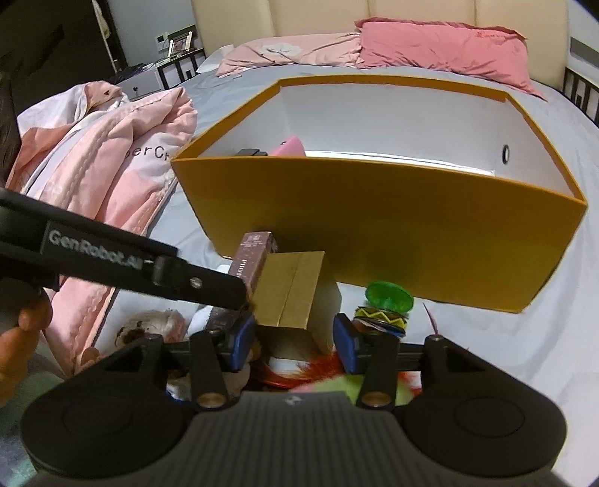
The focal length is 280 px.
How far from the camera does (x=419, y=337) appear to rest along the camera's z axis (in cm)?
18.9

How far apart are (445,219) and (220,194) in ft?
0.528

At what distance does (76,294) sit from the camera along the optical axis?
23.6cm

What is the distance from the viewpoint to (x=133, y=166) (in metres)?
0.337

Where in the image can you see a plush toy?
(149, 326)

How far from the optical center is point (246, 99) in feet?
2.160

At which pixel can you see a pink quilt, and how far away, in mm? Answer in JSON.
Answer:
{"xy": [112, 150], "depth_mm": 302}

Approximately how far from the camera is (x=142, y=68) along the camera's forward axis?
120.1cm

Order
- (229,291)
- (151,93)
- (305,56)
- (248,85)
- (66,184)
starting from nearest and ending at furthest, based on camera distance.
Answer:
(229,291) < (66,184) < (248,85) < (305,56) < (151,93)

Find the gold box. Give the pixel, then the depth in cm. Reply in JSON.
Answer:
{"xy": [295, 292], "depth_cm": 16.8}

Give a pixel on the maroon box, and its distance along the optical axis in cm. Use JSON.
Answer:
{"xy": [251, 259], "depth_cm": 19.2}

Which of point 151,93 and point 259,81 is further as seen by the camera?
point 151,93

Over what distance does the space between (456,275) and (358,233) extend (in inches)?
3.06

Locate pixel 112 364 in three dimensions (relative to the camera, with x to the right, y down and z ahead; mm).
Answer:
(-51, 31, 61)

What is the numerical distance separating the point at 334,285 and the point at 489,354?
0.442 ft

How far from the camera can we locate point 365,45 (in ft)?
2.646

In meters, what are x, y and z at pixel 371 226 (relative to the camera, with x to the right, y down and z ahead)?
(0.048, -0.017, 0.174)

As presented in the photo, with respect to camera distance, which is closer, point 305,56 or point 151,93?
point 305,56

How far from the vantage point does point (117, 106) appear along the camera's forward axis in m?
0.409

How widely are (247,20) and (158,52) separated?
80.0cm

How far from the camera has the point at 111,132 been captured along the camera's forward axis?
29.8 centimetres
